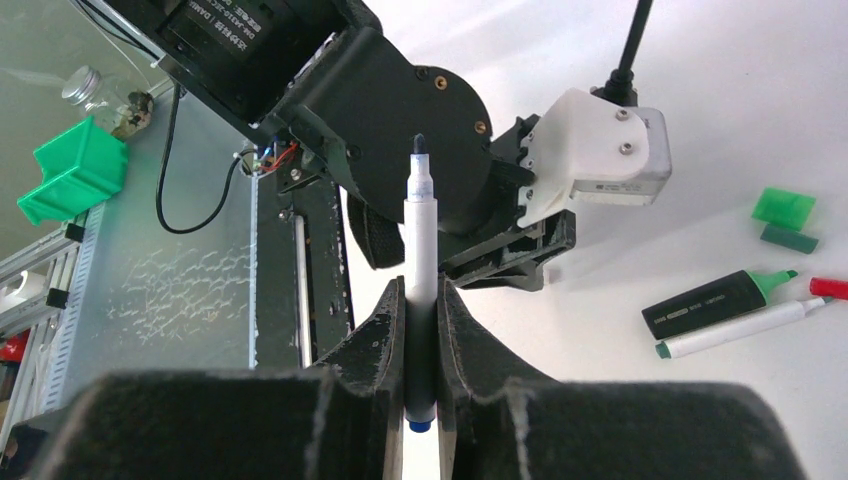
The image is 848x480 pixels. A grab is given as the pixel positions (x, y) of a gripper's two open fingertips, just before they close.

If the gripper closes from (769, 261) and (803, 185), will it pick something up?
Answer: Yes

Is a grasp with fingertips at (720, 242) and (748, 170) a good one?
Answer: No

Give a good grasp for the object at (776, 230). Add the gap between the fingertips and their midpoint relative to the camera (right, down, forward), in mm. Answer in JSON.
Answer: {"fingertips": [[737, 204], [841, 242]], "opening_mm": 64, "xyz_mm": [258, -13, 307]}

